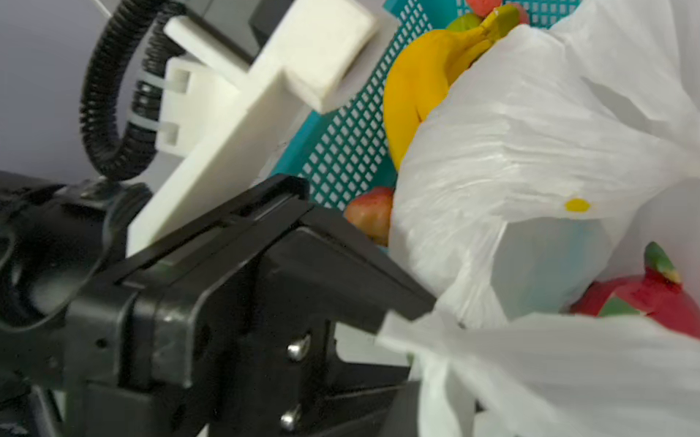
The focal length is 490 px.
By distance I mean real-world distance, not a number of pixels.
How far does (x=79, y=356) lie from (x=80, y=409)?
0.043 ft

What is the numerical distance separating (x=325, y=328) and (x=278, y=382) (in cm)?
1.8

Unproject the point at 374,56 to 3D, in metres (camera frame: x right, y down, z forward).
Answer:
(0.007, -0.043, 0.138)

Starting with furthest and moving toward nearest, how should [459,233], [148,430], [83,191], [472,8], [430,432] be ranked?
[472,8]
[83,191]
[459,233]
[148,430]
[430,432]

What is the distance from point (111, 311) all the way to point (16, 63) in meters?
0.622

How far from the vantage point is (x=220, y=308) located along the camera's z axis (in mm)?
136

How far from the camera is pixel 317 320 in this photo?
0.508 feet

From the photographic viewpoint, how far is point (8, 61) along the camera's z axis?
62.8 centimetres

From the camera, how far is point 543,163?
0.154 m

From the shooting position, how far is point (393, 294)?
0.503 feet

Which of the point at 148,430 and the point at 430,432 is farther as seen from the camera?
the point at 148,430

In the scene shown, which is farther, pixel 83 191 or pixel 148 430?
pixel 83 191

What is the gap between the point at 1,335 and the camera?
172mm

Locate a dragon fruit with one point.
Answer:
[649, 297]

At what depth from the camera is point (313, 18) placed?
12.5 centimetres

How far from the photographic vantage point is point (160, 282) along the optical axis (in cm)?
13.2

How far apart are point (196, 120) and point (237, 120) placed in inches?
1.07

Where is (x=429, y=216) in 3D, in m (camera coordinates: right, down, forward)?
(0.028, -0.001, 0.168)
